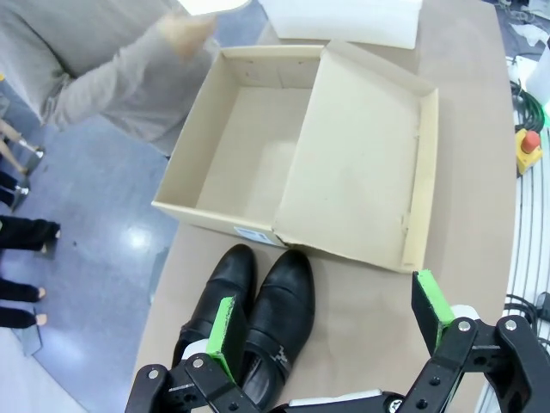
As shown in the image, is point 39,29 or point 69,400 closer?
point 39,29

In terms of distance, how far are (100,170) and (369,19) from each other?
2.143 m

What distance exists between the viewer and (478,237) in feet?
1.409

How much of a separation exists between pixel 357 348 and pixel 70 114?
65.1 centimetres

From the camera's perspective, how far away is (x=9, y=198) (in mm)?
2361

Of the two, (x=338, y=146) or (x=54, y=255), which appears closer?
(x=338, y=146)

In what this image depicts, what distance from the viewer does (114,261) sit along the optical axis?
175.5 centimetres

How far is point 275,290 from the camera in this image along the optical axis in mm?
453

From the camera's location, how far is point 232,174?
0.586 m

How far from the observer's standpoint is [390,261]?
44.1 cm

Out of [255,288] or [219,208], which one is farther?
[219,208]

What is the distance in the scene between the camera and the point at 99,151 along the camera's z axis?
2.146m

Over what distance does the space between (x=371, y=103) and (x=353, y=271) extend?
0.902 ft

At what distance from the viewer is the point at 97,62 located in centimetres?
50.6

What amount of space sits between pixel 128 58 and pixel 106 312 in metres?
1.678

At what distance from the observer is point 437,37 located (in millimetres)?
568

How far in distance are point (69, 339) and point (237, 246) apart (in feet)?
6.551

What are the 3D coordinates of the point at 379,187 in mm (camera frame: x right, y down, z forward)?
(157, -37, 458)

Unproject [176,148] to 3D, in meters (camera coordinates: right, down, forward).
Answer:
(-0.167, -0.106, 0.499)

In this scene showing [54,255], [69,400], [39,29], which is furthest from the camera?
[54,255]

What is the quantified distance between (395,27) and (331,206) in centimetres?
41.6

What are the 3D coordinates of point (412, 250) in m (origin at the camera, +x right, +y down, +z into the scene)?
(0.205, 0.059, 0.438)

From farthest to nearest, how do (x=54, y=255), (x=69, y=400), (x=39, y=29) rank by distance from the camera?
(x=54, y=255)
(x=69, y=400)
(x=39, y=29)
